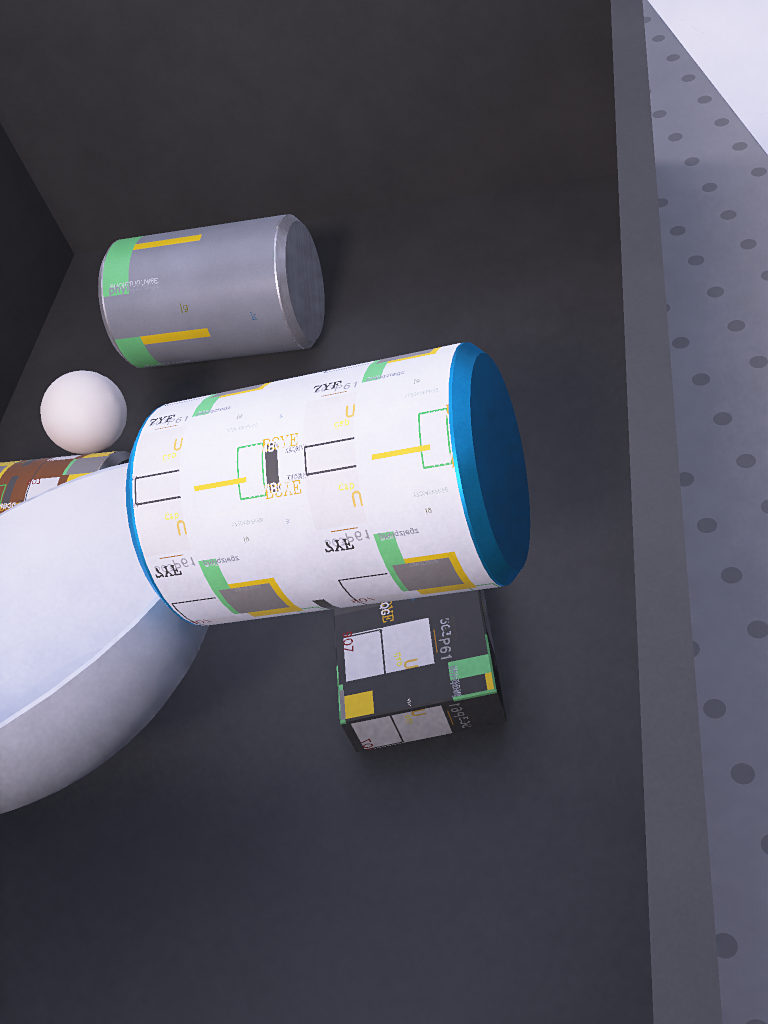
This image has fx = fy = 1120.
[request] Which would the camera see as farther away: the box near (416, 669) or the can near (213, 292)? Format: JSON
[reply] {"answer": "can"}
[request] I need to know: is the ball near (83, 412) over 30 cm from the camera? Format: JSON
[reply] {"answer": true}
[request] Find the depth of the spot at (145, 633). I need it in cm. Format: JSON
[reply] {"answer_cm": 35.6}
